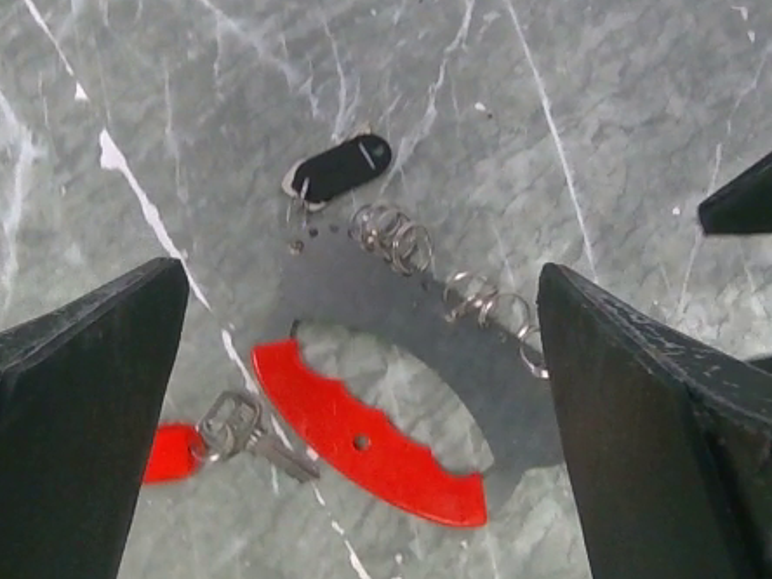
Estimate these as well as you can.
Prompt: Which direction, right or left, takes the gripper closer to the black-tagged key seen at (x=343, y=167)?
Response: left

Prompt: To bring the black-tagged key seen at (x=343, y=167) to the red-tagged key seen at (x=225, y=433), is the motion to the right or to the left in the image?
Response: left

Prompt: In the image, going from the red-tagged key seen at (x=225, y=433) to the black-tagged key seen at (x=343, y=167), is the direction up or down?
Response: up

